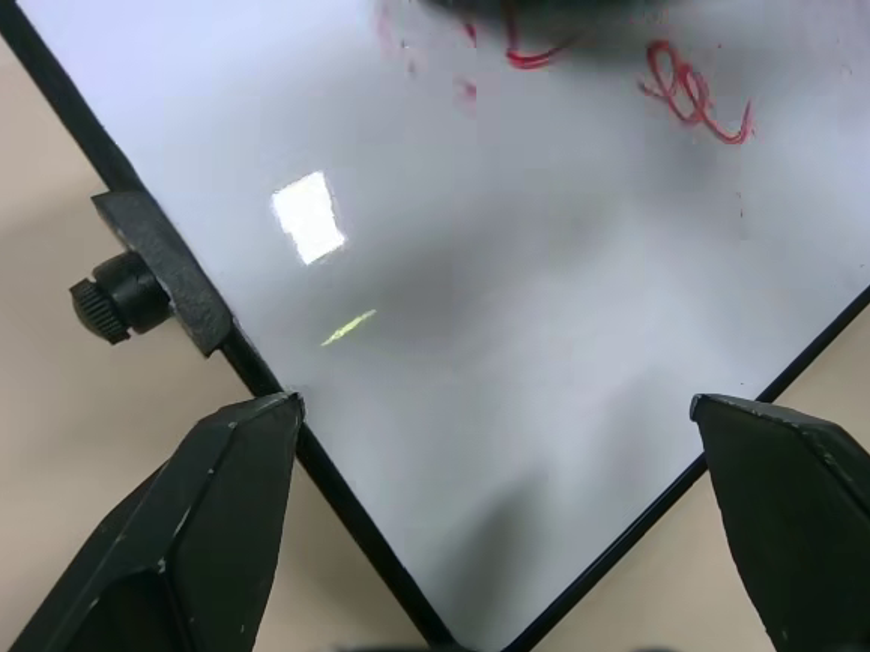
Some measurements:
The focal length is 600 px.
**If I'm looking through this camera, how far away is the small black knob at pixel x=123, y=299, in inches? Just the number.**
3.7

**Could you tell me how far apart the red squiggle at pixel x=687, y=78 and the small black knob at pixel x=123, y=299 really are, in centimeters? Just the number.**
14.9

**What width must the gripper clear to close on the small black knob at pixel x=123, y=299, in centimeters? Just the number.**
1.3

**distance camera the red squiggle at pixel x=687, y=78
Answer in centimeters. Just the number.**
16.0

